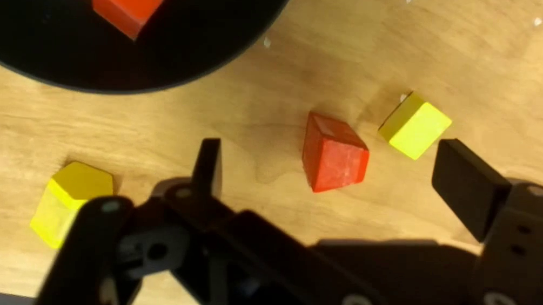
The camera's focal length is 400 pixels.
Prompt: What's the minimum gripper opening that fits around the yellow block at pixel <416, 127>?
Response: 3.4 cm.

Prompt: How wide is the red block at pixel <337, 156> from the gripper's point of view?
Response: 4.5 cm.

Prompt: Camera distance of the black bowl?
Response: 20.0 cm.

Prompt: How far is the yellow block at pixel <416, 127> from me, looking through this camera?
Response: 26.5 cm.

